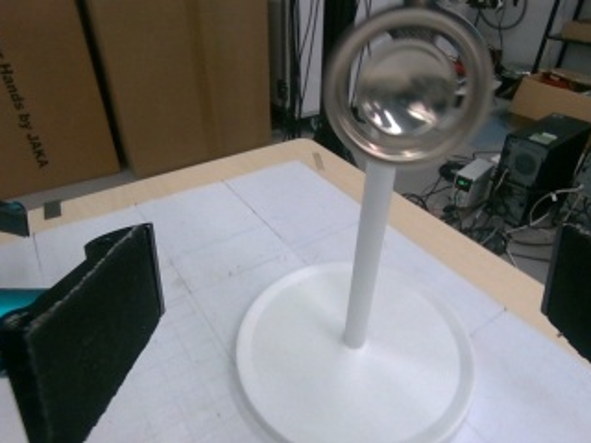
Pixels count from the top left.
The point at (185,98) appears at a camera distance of 183 centimeters.
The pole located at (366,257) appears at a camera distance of 29 centimeters.
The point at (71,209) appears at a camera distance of 58 centimeters.
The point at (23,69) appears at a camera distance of 154 centimeters.
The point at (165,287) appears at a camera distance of 43 centimeters.
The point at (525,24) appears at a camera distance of 287 centimeters.
